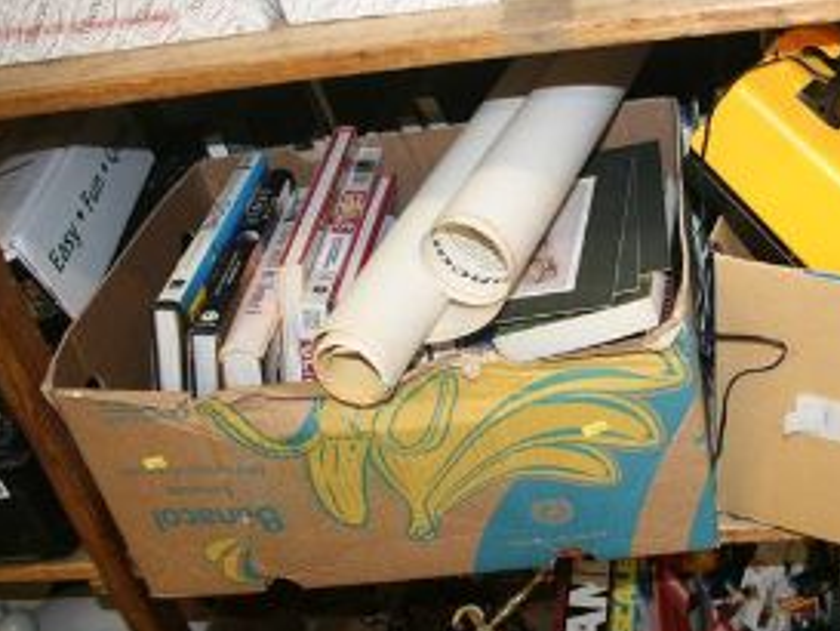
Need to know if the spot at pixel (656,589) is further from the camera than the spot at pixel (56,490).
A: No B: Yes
B
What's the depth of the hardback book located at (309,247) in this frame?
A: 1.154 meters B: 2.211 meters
A
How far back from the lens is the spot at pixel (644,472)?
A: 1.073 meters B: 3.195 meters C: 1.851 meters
A
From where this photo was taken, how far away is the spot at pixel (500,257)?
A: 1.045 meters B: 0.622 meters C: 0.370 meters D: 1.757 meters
A
